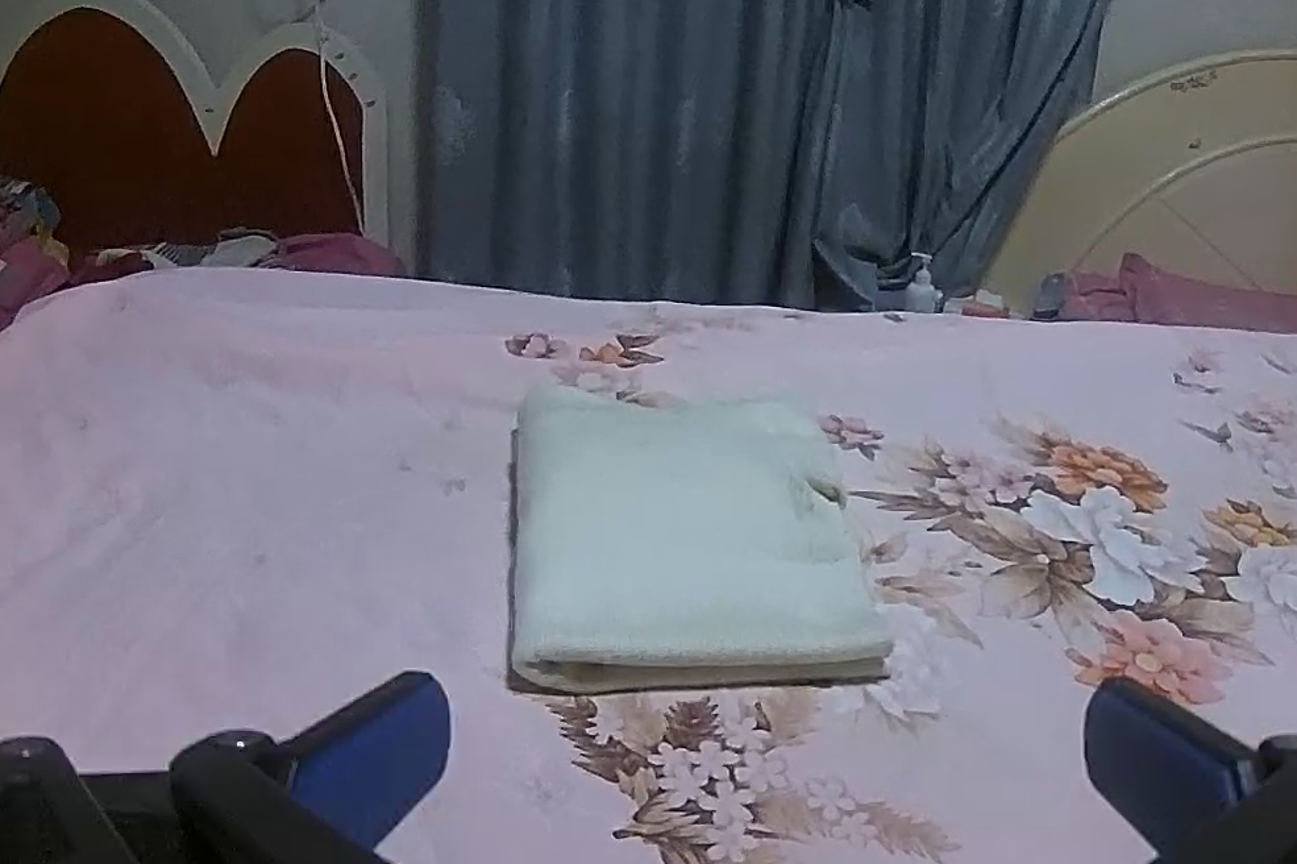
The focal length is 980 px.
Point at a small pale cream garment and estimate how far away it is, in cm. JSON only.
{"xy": [685, 552], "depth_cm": 51.0}
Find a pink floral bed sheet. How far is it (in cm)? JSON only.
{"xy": [138, 532], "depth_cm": 46.4}
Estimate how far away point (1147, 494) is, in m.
0.662
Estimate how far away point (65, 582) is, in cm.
41.4
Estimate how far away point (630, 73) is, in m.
1.763
